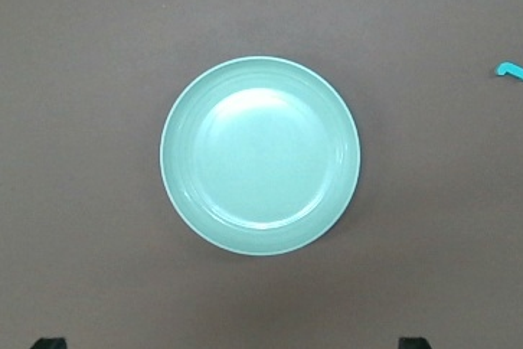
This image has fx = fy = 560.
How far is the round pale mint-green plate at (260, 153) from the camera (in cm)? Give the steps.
Real span ≈ 19.7 cm
Opposite edges: (160, 155), (359, 155)
Span in pixels = 359 - 160 = 199 px
Depth = focal length × real span / span in pixels = 560 × 19.7 / 199 = 55.4 cm
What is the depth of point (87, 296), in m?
0.59
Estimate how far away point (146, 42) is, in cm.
57.5
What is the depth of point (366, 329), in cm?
58.2
